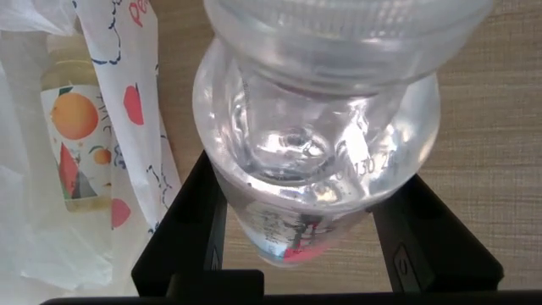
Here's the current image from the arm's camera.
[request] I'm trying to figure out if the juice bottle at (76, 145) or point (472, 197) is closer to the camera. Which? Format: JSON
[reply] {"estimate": "point (472, 197)"}
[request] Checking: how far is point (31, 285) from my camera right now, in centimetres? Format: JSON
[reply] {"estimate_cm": 25.4}
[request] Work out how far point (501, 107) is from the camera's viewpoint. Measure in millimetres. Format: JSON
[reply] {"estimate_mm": 215}
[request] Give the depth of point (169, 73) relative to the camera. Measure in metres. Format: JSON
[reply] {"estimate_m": 0.294}
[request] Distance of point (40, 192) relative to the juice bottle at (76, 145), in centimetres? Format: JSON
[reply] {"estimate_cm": 6.7}
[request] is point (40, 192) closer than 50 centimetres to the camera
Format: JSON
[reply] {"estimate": true}
